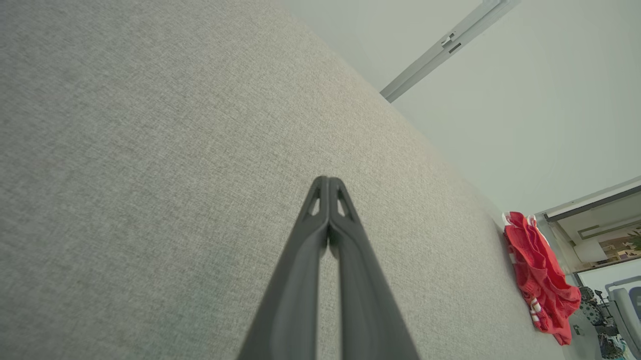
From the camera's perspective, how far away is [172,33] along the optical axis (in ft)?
0.608

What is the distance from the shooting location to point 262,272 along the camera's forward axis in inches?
5.94

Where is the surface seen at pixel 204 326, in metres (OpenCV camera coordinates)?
(-0.061, 0.081, 0.124)

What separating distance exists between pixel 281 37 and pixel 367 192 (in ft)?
0.676

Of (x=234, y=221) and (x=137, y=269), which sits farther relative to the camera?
(x=234, y=221)

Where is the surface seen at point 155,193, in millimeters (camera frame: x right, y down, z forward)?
(-91, 12, 133)

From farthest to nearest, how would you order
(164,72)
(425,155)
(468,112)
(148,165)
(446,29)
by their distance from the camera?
1. (468,112)
2. (446,29)
3. (425,155)
4. (164,72)
5. (148,165)

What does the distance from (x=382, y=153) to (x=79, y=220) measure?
0.893ft

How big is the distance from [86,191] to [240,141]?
0.299 feet

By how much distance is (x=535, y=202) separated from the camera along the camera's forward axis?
1004 millimetres

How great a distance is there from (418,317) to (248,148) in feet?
0.687

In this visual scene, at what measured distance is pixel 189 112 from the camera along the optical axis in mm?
164

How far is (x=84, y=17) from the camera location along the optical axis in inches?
5.81

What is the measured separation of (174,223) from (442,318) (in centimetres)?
25.4

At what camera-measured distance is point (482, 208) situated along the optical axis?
473mm

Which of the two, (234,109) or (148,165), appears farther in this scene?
(234,109)

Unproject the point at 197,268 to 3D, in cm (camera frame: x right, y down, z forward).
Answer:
(-6.7, 5.3, 13.1)

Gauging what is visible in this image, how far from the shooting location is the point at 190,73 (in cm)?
17.8

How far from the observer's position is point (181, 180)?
0.471ft

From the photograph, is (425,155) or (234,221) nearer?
(234,221)

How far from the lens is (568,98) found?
68.5cm

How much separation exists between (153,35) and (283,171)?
0.458ft

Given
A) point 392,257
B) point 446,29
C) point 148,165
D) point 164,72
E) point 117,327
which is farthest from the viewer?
point 446,29
